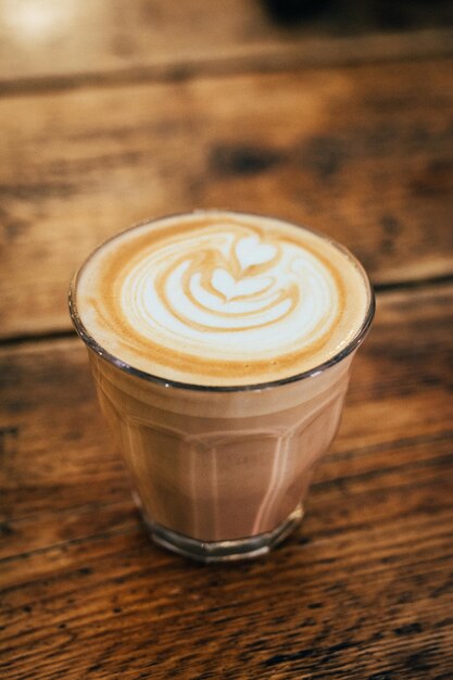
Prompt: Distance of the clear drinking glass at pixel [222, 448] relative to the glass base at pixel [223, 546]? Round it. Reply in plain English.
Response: Straight-line distance, the glass base at pixel [223, 546] to the clear drinking glass at pixel [222, 448]: 5 centimeters.

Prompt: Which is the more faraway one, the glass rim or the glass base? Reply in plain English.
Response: From the camera's viewpoint, the farther of the glass rim and the glass base is the glass base.

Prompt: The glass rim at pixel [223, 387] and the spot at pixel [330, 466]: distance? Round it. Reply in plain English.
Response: The spot at pixel [330, 466] lies at a distance from the glass rim at pixel [223, 387] of about 10 centimeters.

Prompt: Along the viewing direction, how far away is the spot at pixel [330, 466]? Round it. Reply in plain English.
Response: The spot at pixel [330, 466] sits 39 centimeters from the camera.

